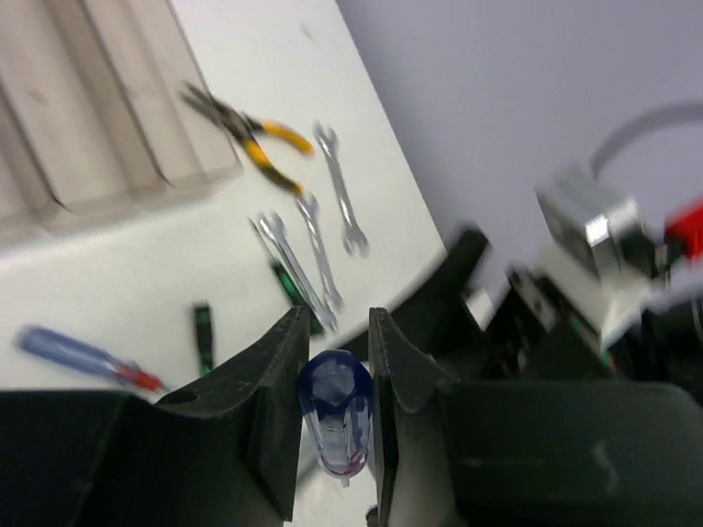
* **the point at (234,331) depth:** 42.2 centimetres
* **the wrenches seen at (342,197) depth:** 56.8 centimetres
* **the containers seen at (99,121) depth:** 38.0 centimetres
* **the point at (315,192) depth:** 53.7 centimetres
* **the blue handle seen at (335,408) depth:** 10.9 centimetres
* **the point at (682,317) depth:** 20.3 centimetres
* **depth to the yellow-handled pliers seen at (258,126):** 49.3 centimetres
